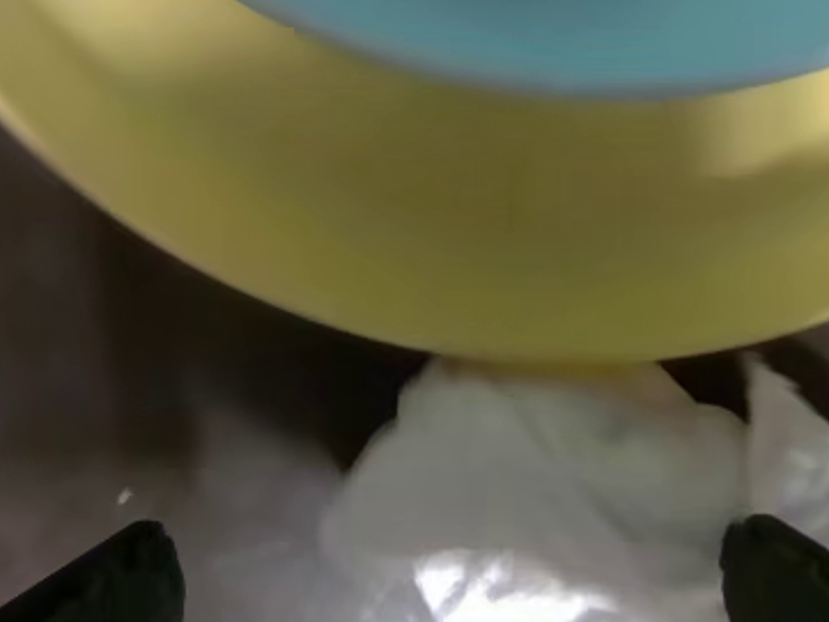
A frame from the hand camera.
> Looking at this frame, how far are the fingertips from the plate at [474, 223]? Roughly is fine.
5 cm.
